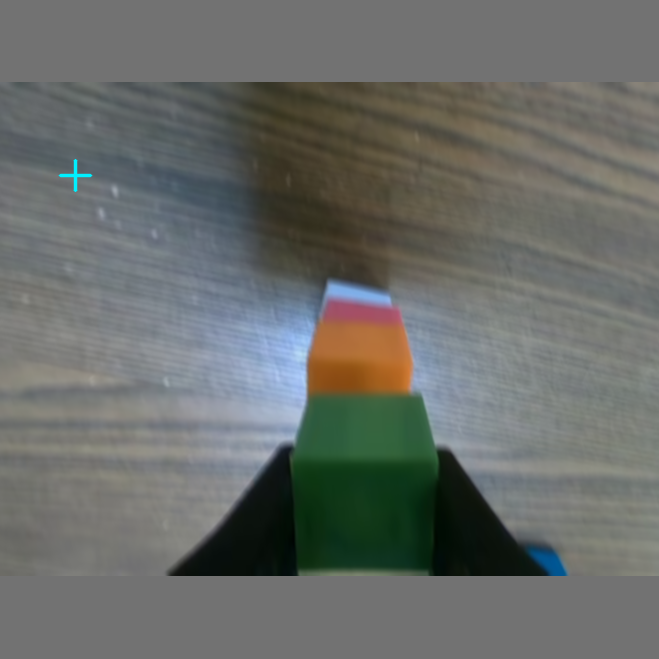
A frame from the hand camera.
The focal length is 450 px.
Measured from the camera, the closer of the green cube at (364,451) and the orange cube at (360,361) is the green cube.
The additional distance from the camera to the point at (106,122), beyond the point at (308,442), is eight centimetres.
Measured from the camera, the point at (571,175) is sixteen centimetres away.
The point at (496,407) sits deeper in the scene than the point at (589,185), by four centimetres.
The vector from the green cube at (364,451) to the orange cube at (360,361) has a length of four centimetres.
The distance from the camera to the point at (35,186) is eighteen centimetres.
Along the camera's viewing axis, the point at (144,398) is twenty-one centimetres out.
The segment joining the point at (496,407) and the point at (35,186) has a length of twenty-one centimetres.
